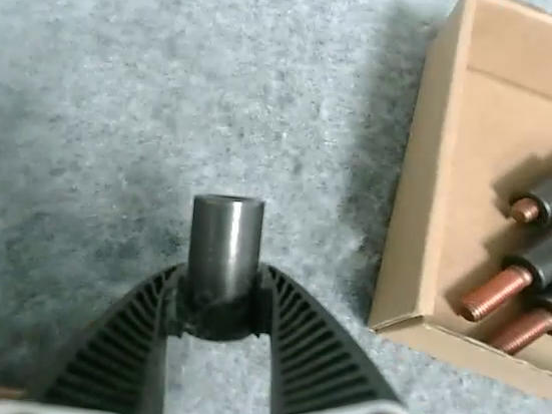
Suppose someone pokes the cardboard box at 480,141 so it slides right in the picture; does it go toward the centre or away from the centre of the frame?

away from the centre

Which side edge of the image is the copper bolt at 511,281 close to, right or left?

right

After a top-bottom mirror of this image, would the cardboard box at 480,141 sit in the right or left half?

right

